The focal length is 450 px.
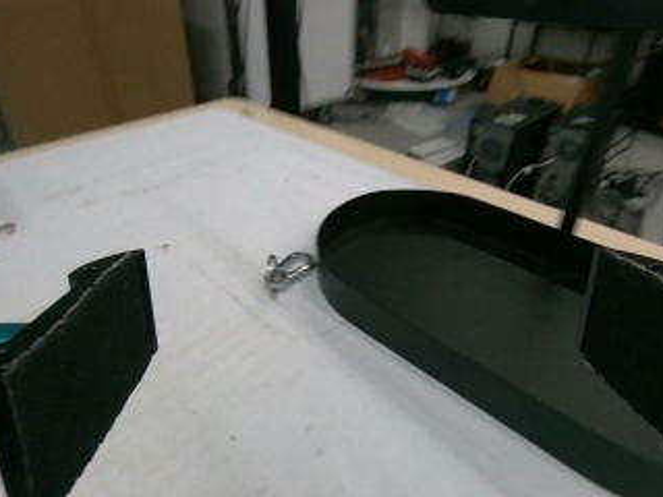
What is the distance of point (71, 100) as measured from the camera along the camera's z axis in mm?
1713

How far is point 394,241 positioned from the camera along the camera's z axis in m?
0.37

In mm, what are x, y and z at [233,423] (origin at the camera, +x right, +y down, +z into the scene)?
(-51, 91, 232)

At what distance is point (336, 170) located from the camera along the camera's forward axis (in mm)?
490

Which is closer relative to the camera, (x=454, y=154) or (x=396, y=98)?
(x=454, y=154)

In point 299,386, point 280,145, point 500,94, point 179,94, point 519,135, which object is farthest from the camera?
point 500,94

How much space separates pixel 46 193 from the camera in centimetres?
44.7

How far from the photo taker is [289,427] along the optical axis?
230 millimetres

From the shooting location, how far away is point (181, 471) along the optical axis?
21.0cm

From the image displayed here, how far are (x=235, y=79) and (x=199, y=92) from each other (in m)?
0.70

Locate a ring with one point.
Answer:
(286,272)

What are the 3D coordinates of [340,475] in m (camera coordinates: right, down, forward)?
(0.004, 0.106, 0.210)

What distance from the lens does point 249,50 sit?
5.854 ft

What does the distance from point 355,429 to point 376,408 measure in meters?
0.02

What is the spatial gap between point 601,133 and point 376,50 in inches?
119.07

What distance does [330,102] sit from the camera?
9.159 feet

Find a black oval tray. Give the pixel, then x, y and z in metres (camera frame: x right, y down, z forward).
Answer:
(456, 311), at (0.084, 0.042, 0.304)

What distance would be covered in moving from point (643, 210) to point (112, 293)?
2099 millimetres
